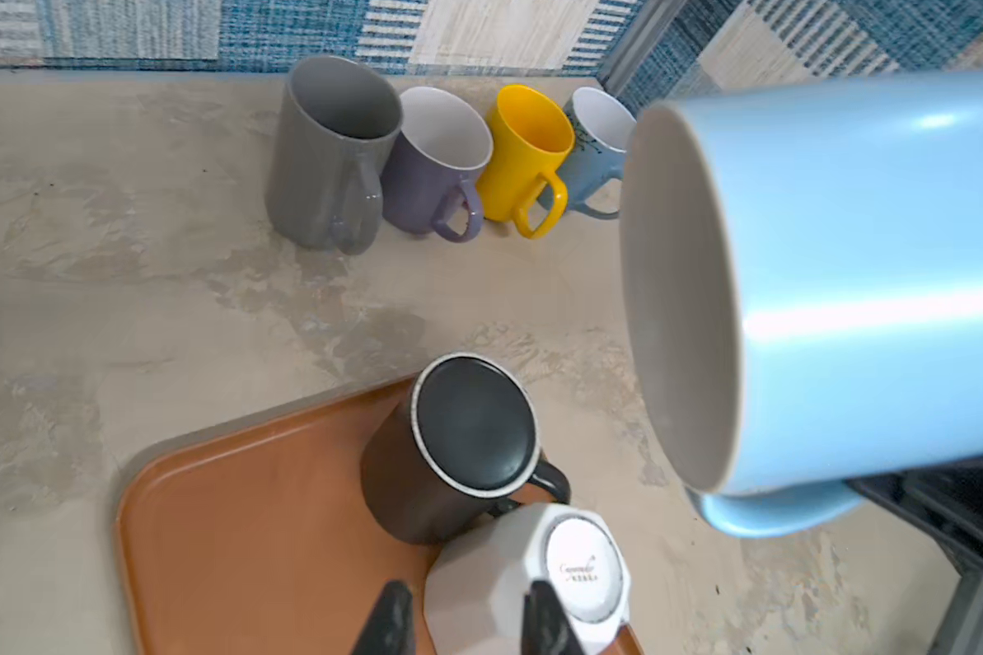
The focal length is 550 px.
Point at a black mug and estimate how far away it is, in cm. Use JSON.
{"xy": [452, 449], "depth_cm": 29.4}
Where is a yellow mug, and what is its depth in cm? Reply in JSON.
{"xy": [518, 151], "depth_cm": 47.6}
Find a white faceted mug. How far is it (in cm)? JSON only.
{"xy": [551, 542], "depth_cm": 27.2}
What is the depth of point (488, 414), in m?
0.315
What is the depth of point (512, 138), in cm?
47.1
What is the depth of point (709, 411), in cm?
10.8
